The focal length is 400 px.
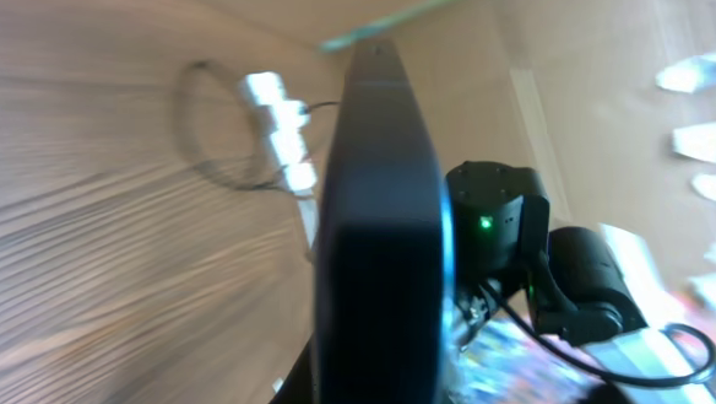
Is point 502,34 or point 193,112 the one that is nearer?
point 193,112

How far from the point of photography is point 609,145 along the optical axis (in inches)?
36.01

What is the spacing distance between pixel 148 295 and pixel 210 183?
0.171m

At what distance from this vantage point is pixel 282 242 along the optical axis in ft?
2.076

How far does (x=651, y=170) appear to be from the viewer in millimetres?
898

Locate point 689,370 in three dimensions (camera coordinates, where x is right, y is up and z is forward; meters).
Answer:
(0.276, -0.140, 0.334)

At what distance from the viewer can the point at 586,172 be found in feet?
3.086

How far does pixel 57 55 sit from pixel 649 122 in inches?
41.89

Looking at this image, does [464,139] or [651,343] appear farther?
[464,139]

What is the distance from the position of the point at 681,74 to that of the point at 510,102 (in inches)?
13.45

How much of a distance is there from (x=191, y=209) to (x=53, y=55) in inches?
7.95

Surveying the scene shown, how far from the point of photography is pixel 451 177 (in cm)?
29.9

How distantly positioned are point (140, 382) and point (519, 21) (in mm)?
997

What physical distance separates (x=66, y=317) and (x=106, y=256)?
0.062m

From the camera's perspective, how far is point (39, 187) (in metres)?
0.324

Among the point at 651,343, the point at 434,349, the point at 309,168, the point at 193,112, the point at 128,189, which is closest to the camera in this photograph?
the point at 434,349

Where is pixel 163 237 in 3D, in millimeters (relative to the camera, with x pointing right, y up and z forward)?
(-210, -38, 426)

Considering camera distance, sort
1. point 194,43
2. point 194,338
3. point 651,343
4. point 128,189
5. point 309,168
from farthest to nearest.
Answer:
point 309,168, point 194,43, point 194,338, point 128,189, point 651,343

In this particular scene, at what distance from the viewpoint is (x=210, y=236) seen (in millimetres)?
490

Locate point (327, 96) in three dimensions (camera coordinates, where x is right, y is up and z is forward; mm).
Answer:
(-75, 261, 984)

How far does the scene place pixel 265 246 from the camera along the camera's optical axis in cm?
58.9

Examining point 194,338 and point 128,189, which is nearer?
point 128,189

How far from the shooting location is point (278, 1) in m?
0.714
